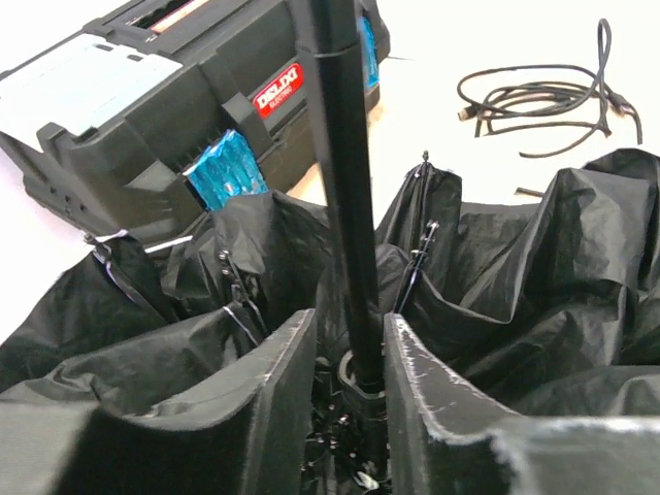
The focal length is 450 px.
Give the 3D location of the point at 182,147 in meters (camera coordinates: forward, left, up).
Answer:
(0.396, 0.126, 0.086)

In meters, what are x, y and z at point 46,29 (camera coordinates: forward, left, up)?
(0.480, 0.288, 0.223)

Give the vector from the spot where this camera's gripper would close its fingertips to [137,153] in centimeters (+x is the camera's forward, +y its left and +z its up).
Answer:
(21.7, 15.7, 10.0)

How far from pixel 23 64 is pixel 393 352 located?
0.480m

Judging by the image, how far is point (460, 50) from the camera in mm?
714

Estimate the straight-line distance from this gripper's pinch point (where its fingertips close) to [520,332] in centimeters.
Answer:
13.6

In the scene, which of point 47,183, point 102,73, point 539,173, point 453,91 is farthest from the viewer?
point 453,91

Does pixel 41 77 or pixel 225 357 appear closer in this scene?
pixel 225 357

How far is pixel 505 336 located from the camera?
238 millimetres

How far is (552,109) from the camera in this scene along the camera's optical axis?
54.6cm

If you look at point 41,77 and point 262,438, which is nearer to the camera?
point 262,438

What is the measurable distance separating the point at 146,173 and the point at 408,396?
0.346 meters

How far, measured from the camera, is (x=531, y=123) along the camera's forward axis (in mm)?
559

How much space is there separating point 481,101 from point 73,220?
51.3 centimetres

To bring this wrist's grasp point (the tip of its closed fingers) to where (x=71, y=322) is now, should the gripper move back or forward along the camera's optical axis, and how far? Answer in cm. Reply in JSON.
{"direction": "forward", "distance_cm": 11.1}

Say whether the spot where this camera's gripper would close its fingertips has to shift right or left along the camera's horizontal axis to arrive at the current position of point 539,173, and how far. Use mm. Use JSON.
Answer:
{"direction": "right", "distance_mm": 244}

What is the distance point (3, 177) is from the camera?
1.571 feet

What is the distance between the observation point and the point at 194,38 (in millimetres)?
408

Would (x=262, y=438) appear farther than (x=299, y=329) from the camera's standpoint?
No

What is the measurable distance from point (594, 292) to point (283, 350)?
19.9cm

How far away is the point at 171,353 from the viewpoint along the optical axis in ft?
0.799

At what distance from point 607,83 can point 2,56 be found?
0.725m

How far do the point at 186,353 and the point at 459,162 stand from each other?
16.41 inches

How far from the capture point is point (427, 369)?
93 mm

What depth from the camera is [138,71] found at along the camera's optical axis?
38.9 centimetres

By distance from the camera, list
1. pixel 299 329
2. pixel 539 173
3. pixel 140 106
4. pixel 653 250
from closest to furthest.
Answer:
pixel 299 329 < pixel 653 250 < pixel 140 106 < pixel 539 173

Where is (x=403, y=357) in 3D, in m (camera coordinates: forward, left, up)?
(0.101, -0.017, -0.025)
